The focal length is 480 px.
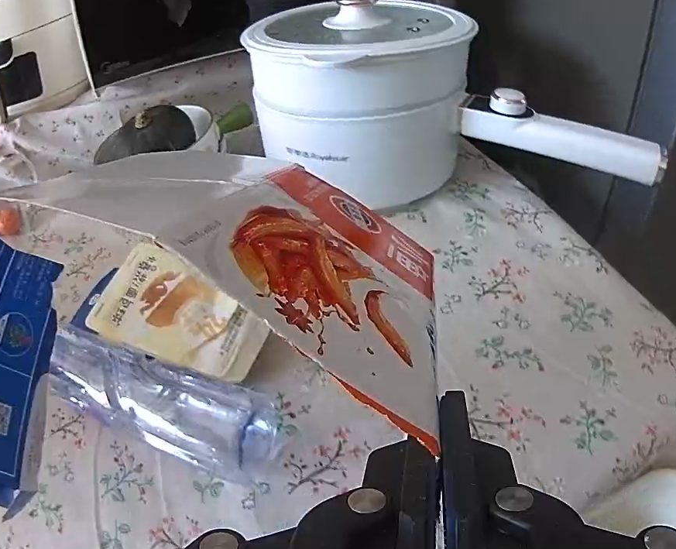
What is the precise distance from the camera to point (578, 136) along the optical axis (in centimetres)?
38.7

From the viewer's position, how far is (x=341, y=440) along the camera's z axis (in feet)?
1.01

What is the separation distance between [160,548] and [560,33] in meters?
0.69

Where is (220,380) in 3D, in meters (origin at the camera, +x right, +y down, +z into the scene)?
(-0.076, 0.066, 0.291)

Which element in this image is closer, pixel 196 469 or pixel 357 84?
pixel 196 469

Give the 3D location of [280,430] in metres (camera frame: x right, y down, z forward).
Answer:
(-0.043, 0.107, 0.321)

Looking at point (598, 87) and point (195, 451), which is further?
point (598, 87)

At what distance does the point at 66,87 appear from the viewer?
24.63 inches

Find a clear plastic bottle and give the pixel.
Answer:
[164,398]

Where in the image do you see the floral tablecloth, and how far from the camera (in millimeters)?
(552, 297), 378 millimeters

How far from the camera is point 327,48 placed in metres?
0.36

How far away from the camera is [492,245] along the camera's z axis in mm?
435

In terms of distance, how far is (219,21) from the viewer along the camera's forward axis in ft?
1.79

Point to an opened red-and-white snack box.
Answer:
[351, 272]

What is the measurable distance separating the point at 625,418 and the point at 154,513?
337 millimetres

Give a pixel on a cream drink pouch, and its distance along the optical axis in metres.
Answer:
(179,312), 0.358 metres

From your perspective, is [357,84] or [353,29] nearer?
[357,84]

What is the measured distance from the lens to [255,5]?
541 millimetres

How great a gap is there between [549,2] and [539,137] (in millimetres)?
285

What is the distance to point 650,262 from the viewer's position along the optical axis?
0.50 metres

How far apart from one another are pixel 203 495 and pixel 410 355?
0.805 ft
